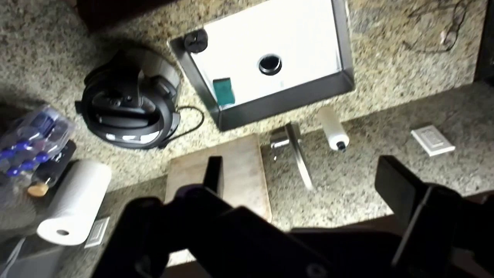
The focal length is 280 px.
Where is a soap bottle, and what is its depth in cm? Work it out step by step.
Position in the image: (334, 129)
Endpoints: (324, 133), (341, 124)
Size in pixels = √((341 − 324)² + (133 − 124)²) = 19 px
True size ≈ 6.7 cm
Distance = focal length × true size ÷ size in pixels = 280 × 6.7 ÷ 19 = 98.7 cm
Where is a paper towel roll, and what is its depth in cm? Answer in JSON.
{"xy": [75, 204], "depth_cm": 100.4}
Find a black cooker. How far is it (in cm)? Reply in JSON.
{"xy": [129, 104], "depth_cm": 68.8}
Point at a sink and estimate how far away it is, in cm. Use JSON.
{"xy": [281, 93], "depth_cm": 116.1}
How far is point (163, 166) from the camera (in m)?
1.200
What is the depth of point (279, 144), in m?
1.065
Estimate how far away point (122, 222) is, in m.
0.097
